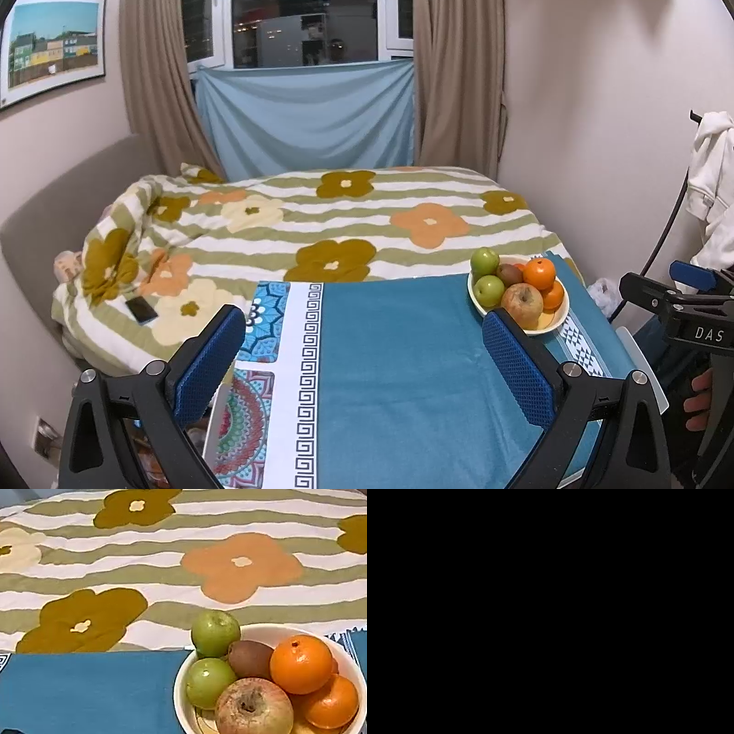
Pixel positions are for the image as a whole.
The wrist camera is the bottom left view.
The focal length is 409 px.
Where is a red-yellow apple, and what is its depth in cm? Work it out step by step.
Location: (254, 717)
Edges: (218, 732), (290, 701)
Span in pixels = √((290 - 218)² + (732 - 701)²) = 78 px
Physical span ≈ 7.0 cm
Distance from the camera = focal length × physical span / span in pixels = 409 × 7.0 / 78 = 36.7 cm
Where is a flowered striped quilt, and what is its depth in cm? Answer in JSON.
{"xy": [137, 564], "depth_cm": 100.8}
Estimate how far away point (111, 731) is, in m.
0.420
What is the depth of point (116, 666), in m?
0.499
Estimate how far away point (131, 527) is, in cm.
116.9
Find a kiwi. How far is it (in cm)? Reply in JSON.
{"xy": [249, 658], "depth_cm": 40.0}
